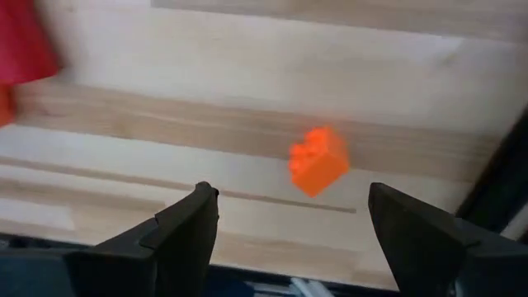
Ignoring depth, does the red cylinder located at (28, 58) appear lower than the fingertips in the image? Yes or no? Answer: No.
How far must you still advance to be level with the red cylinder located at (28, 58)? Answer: Approx. 6.7cm.
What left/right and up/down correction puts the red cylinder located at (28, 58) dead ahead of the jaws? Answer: Jog 14.9cm to the left and 5.1cm up.
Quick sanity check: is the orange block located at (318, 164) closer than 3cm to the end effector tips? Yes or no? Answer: no
